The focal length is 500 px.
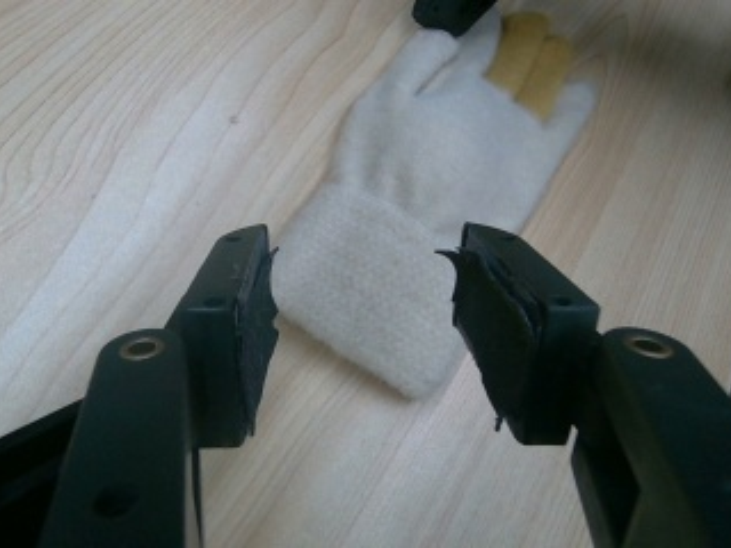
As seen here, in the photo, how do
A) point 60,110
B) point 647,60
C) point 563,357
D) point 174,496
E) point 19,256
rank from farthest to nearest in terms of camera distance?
1. point 647,60
2. point 60,110
3. point 19,256
4. point 563,357
5. point 174,496

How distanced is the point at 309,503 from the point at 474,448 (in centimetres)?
6.2

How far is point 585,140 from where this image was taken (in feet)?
0.81

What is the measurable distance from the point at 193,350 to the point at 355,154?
0.464ft

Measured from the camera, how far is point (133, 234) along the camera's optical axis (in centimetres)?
17.2

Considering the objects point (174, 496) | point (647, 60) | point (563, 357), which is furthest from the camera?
point (647, 60)

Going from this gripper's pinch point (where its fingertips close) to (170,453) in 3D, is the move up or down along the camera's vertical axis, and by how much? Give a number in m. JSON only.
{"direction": "down", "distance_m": 0.025}

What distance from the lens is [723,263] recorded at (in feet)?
0.79

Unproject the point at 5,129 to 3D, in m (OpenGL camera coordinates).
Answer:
(-0.133, 0.054, -0.173)

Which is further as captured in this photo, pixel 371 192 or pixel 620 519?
pixel 371 192

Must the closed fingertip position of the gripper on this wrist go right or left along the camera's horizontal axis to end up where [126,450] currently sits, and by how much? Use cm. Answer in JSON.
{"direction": "left", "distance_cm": 2.4}

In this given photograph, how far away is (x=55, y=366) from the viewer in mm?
151

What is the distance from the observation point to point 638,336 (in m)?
0.08

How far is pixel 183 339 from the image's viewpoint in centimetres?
7.6

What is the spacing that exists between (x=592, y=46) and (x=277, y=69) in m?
0.17

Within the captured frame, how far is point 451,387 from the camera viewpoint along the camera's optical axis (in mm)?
186

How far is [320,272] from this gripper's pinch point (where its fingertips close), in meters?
0.07

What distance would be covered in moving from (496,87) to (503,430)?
0.482ft

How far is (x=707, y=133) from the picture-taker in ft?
0.89

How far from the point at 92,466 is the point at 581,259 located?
0.21 m

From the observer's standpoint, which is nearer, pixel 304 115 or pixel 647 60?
pixel 304 115

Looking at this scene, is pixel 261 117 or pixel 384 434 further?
pixel 261 117

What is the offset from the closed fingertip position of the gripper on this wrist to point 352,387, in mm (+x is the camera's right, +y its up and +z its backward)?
(-2, -45, -68)

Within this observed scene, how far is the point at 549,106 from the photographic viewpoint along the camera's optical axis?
240 millimetres

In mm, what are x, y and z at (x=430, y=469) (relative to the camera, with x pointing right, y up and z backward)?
(22, -68, -173)

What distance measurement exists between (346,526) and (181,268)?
103 mm

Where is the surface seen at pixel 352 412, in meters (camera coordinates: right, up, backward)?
(-0.005, -0.048, -0.173)
